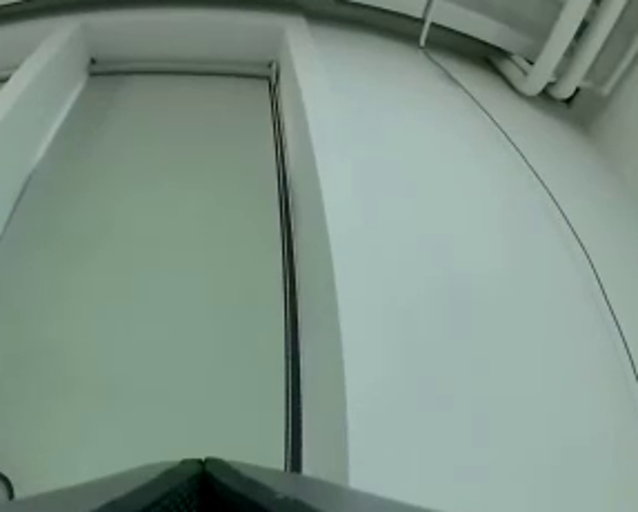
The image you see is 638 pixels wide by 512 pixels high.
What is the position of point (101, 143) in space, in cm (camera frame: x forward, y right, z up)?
(84.4, -62.0, 36.0)

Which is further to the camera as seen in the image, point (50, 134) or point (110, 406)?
point (50, 134)

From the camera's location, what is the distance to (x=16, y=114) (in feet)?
1.998

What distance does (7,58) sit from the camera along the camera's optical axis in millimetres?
913

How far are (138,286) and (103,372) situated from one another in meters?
0.202

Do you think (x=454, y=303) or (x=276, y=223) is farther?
(x=276, y=223)

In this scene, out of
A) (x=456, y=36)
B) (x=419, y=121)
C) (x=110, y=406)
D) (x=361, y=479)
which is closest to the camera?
(x=361, y=479)

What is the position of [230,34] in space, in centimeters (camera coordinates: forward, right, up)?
(114.0, -27.9, 83.8)

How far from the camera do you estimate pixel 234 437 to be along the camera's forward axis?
0.528 m

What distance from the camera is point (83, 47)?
97.0 cm

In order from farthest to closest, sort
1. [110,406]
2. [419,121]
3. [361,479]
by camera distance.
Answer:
[419,121] > [110,406] > [361,479]

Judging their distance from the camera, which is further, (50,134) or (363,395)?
(50,134)

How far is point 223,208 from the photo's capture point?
821 millimetres

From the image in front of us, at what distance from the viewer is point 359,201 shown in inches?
26.19

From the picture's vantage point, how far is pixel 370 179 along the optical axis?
2.361 feet

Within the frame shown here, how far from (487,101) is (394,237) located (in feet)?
3.024

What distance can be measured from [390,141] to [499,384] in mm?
571

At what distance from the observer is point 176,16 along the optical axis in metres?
1.045

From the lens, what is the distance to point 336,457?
427mm

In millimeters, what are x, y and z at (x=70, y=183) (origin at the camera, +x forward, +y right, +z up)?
(729, -643, 218)

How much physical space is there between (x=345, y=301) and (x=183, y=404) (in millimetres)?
338

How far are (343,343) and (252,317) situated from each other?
0.258 meters

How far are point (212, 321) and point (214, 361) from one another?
0.281 feet
